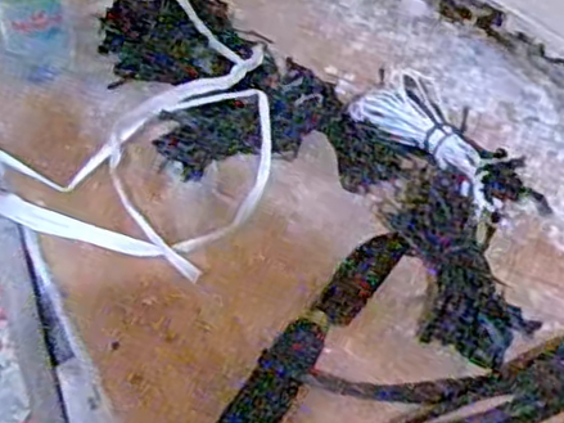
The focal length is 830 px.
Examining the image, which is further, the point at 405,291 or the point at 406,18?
the point at 406,18

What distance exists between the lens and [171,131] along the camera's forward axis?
24.28 inches

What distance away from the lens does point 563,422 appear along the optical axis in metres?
0.488

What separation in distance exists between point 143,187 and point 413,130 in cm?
20.9

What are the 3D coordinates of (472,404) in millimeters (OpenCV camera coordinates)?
(110, 112, 495)

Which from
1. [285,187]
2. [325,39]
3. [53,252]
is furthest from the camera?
[325,39]

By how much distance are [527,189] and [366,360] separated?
0.680ft

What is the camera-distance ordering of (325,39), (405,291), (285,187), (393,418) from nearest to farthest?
(393,418) → (405,291) → (285,187) → (325,39)

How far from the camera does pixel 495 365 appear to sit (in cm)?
50.7

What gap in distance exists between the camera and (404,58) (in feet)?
2.466

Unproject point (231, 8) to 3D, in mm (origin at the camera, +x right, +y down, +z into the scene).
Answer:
(-47, -191, 767)

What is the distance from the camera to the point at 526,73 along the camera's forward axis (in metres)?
0.742

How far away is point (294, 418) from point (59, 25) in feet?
1.345

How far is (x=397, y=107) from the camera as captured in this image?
64.0 centimetres

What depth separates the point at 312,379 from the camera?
0.496 m

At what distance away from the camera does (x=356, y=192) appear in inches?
24.31

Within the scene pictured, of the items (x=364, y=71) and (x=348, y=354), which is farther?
(x=364, y=71)

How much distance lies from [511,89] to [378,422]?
0.361 metres

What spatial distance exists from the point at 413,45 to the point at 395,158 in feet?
0.624

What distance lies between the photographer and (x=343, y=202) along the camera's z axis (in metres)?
0.609

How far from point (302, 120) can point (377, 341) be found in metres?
0.201

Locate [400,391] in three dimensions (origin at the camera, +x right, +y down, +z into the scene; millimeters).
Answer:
(70, 106, 503)

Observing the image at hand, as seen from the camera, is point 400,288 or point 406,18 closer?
point 400,288
